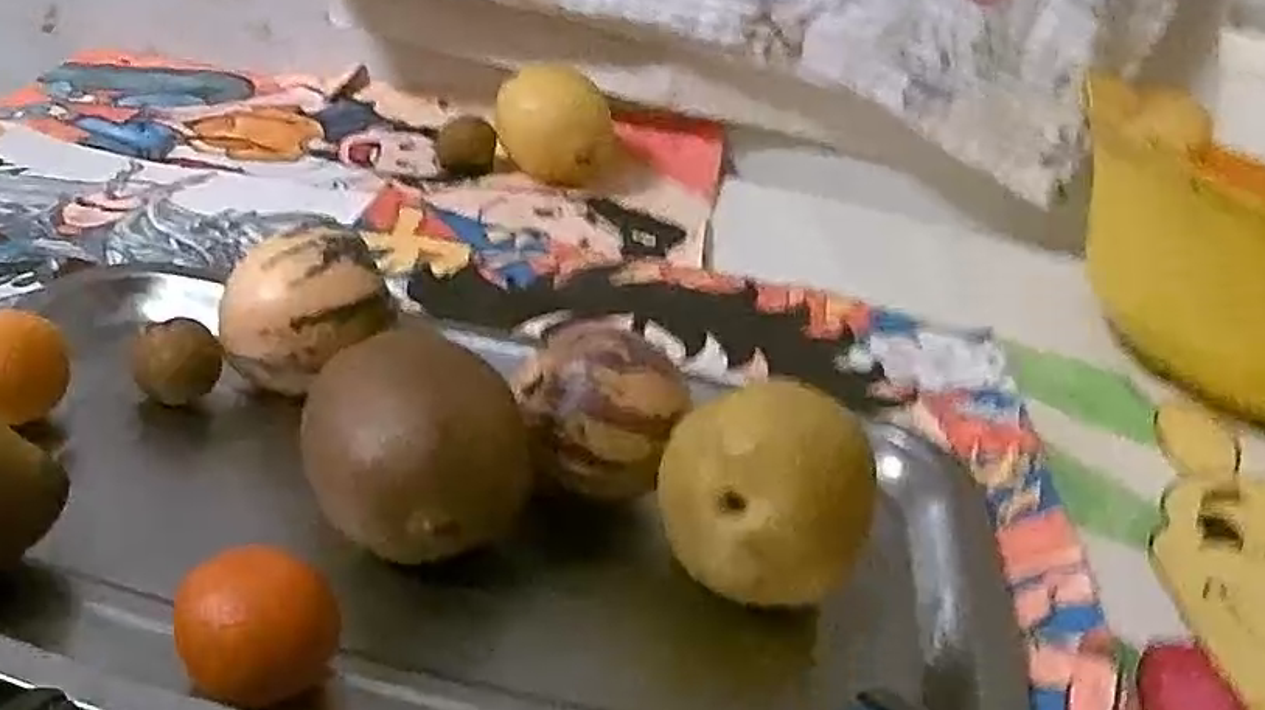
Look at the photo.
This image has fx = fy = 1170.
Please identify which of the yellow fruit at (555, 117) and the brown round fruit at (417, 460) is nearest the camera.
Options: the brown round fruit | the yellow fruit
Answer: the brown round fruit
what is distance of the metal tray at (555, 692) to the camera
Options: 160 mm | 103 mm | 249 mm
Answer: 249 mm
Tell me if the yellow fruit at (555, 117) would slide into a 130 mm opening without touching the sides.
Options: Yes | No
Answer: Yes
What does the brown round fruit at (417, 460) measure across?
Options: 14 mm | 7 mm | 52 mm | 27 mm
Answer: 52 mm
